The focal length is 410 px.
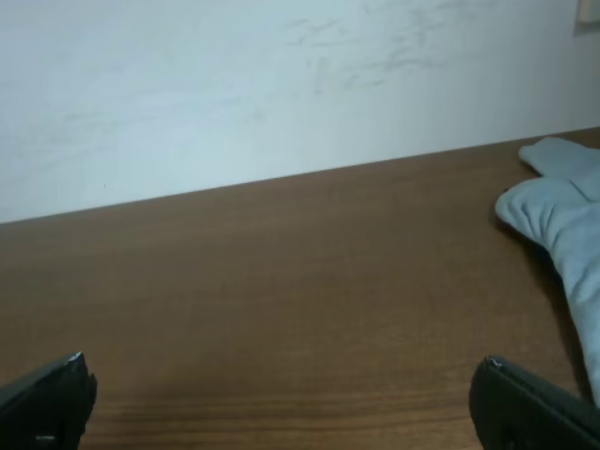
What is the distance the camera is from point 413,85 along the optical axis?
0.563 metres

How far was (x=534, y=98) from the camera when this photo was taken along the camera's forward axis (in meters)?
0.573

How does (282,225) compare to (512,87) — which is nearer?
(282,225)

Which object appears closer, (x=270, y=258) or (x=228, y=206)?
(x=270, y=258)

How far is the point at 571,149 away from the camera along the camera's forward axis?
52.7 centimetres

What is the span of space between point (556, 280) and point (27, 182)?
2.343 feet

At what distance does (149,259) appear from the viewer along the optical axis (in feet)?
1.593

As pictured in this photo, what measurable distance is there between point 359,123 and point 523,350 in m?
0.383

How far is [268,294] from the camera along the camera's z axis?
1.290 ft

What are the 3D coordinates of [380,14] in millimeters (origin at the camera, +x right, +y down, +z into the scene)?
(101, -264, 520)

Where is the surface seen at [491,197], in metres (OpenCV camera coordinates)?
(0.217, -0.031, 0.477)

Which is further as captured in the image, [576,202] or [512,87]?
[512,87]

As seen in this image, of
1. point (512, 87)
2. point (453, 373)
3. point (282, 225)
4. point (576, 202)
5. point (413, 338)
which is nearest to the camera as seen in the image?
point (453, 373)

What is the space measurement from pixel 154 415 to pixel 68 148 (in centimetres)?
47.2

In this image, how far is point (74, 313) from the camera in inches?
16.49

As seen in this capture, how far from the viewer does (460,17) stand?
0.521m

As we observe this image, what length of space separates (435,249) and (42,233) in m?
0.558

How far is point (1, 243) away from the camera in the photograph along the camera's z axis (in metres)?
0.599

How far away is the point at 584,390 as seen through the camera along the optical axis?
0.855 feet

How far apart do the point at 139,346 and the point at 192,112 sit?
0.348 meters

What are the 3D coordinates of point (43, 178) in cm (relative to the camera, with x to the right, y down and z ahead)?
(-40.5, -7.3, 62.9)

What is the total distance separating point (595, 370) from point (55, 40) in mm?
668

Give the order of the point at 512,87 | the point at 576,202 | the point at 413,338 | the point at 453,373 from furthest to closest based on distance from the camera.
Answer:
1. the point at 512,87
2. the point at 576,202
3. the point at 413,338
4. the point at 453,373
